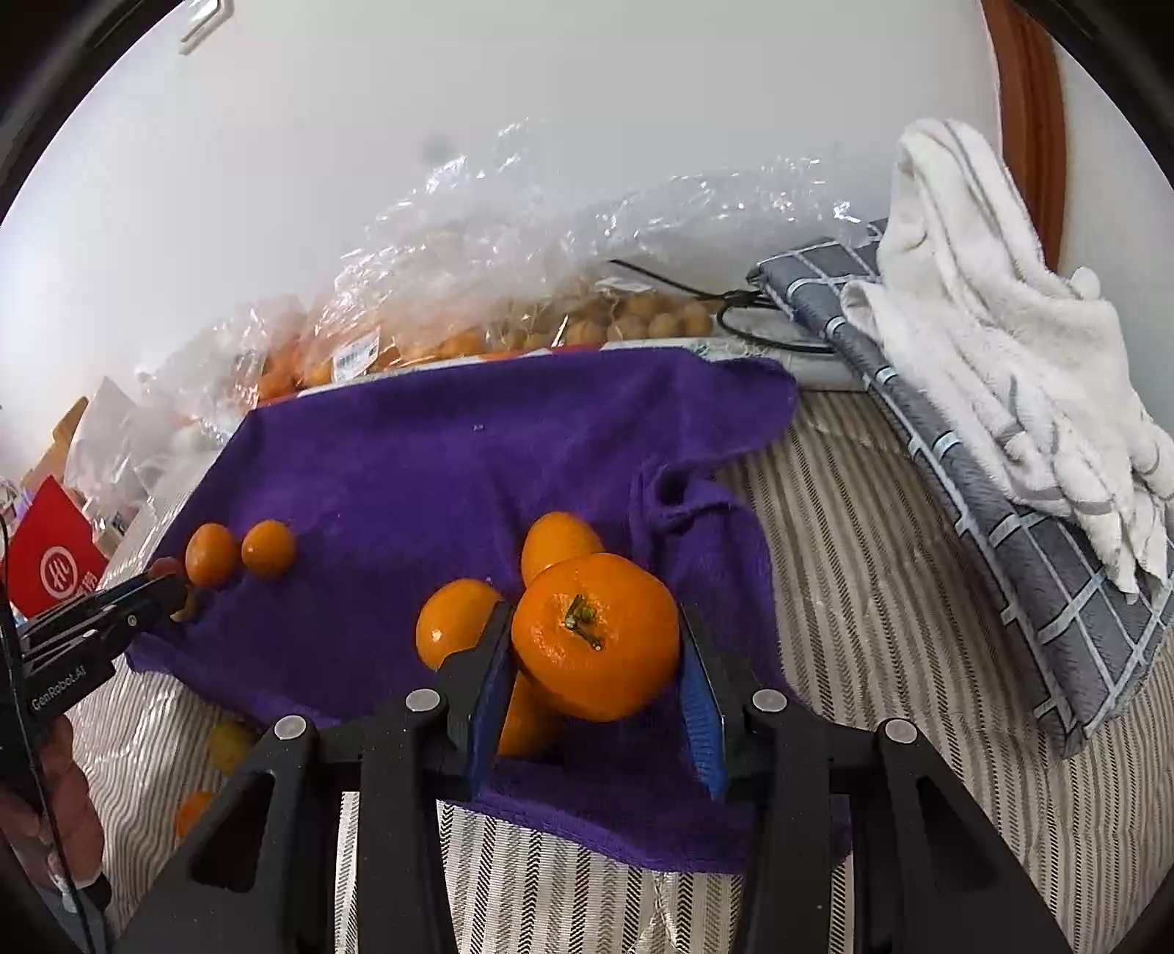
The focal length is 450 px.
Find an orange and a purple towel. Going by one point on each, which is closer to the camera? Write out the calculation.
Orange: pixel (596, 637), depth ≈ 9.5 cm
Purple towel: pixel (405, 485), depth ≈ 23.4 cm
Compare the depths: 9.5 < 23.4
Closer: orange
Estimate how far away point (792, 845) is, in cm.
4.4
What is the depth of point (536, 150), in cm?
24.1
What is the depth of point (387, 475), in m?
0.243
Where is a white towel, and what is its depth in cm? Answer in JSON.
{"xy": [963, 326], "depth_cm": 13.9}
